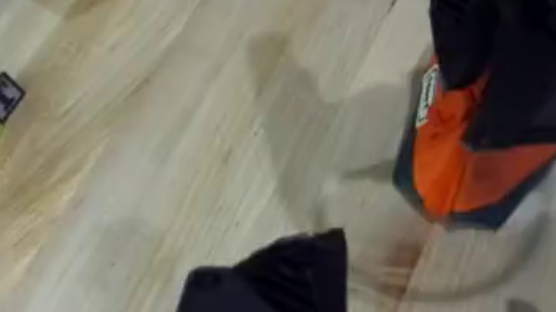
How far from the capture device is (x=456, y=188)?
31.5cm

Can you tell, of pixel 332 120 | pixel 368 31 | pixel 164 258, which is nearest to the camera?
pixel 164 258

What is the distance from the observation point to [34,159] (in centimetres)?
42.3

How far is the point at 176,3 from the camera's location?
1.526 feet

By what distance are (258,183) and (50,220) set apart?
139 mm

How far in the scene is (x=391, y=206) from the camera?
1.211 feet

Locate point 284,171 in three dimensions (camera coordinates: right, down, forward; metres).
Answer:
(0.005, 0.010, 0.391)

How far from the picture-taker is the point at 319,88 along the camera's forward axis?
41.5cm

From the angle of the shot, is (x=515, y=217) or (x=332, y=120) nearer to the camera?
(x=515, y=217)

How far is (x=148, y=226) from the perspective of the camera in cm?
38.8

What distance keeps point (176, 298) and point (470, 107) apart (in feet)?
0.69

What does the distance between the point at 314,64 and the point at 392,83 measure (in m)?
0.06

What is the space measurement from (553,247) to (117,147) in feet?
0.97

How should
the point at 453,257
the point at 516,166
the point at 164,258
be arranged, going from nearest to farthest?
1. the point at 516,166
2. the point at 453,257
3. the point at 164,258

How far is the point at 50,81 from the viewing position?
0.45m

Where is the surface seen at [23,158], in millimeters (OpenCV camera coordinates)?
(-173, 3, 425)

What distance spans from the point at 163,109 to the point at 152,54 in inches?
1.87

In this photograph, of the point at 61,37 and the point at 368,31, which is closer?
the point at 368,31

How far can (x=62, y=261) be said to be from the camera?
1.268 feet

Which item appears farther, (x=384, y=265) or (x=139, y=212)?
(x=139, y=212)

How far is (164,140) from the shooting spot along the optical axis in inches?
16.32

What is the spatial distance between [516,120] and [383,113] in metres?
0.18

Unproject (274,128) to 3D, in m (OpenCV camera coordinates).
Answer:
(-0.001, -0.019, 0.406)
